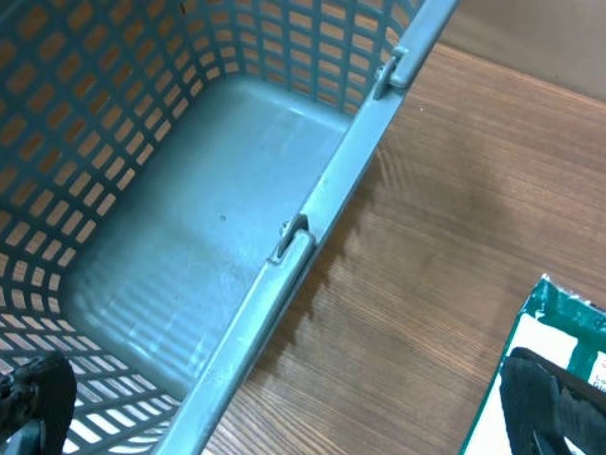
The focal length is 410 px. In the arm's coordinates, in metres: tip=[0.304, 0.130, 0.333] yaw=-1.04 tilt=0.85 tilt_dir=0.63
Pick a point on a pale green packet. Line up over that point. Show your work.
Pale green packet: at (588, 341)
Where the gripper would land: (321, 390)
Offset right in the image ≈ 0.268 m
Offset up in the image ≈ 0.048 m
Image right, in the arm's axes = (cos(yaw), sin(yaw)) = (cos(-1.04), sin(-1.04)) = (0.506, -0.862)
Image up, in the arm's axes = (-sin(yaw), cos(yaw)) = (0.862, 0.506)
Move = offset right × image right + offset up × image up = 0.268 × (0.506, -0.862) + 0.048 × (0.862, 0.506) = (0.177, -0.207) m
New position = tip + move = (0.304, 0.130) + (0.177, -0.207) = (0.481, -0.077) m
Distance to move = √(0.177² + (-0.207)²) = 0.272 m
Already lined up (within 0.02 m)? 0.272 ≥ 0.02, so no
